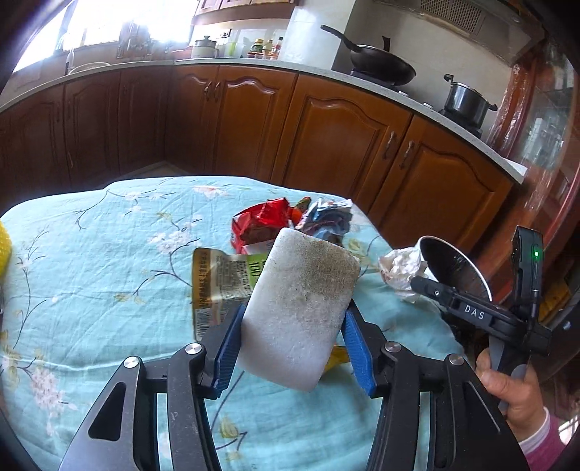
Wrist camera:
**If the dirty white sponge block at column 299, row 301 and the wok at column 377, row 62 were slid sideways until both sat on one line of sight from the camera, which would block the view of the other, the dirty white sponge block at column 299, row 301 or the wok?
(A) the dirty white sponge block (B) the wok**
A

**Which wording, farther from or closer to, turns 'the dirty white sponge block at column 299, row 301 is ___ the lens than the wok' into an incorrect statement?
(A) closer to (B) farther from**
B

